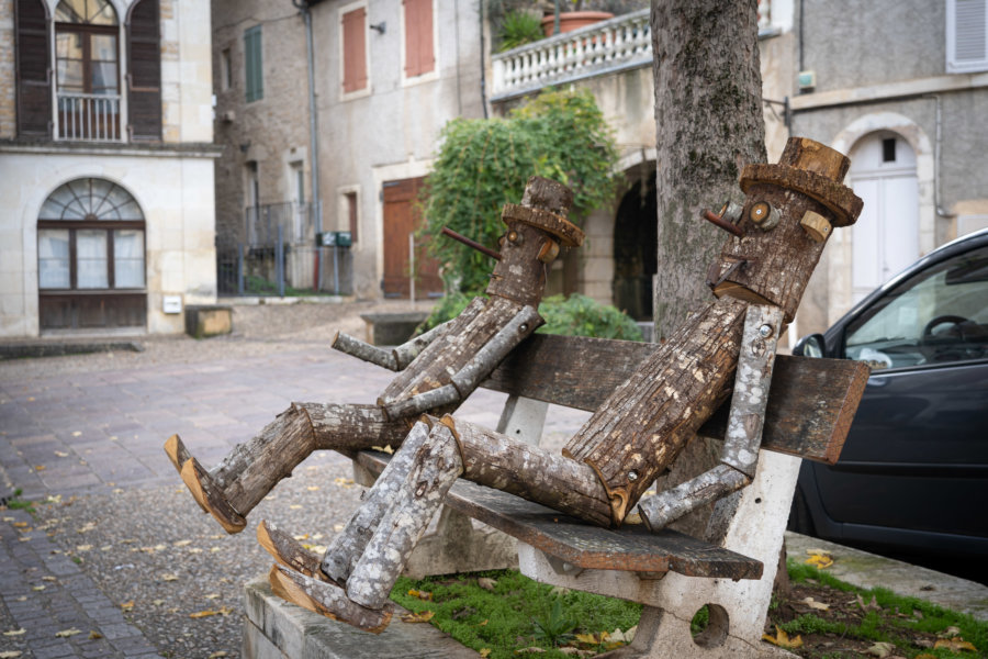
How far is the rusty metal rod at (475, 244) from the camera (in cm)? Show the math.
Endpoints: (441, 229), (501, 258)
Actual size ≈ 22.2 cm
Size in pixels = √((501 - 441)² + (258 - 229)²) = 67 px
Focal length ≈ 1020 px
Depth = focal length × actual size / size in pixels = 1020 × 22.2 / 67 = 338.0 cm
